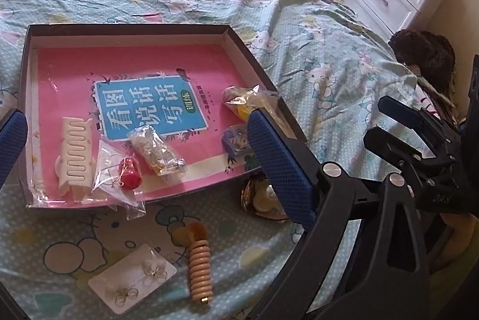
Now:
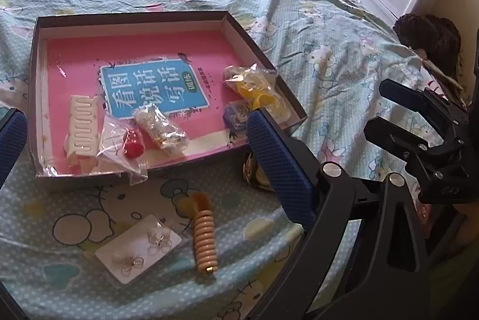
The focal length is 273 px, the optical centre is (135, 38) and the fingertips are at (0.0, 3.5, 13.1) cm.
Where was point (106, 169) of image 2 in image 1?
[101, 199]
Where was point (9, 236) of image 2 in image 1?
out of view
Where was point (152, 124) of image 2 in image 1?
[149, 150]
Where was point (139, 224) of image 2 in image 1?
[133, 254]
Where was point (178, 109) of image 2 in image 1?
[175, 131]
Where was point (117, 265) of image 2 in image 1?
[111, 296]
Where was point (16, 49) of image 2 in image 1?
[5, 58]
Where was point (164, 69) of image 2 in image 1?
[162, 86]
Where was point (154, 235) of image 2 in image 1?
[149, 266]
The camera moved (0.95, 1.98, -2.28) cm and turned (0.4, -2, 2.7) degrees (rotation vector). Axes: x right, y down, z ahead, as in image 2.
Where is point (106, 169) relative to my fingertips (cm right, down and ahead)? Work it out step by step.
Same point in image 1: (101, 199)
Lens distortion: too large to triangulate
Depth by eye: about 20.7 cm
Right of the camera: about -2.4 cm
Down from the camera: about 10.9 cm
From the fingertips = (right, down, depth) - fingertips = (-2.4, 10.9, 20.7) - (0.0, 3.5, 13.1) = (-2.4, 7.4, 7.6) cm
Between the fingers? no
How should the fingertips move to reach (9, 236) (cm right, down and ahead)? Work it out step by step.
Same point in image 1: out of view, so can't triangulate
Depth by eye: about 16.7 cm
Right of the camera: about -10.7 cm
Down from the camera: about 16.8 cm
From the fingertips = (right, down, depth) - fingertips = (-10.7, 16.8, 16.7) - (0.0, 3.5, 13.1) = (-10.7, 13.3, 3.6) cm
Between the fingers? no
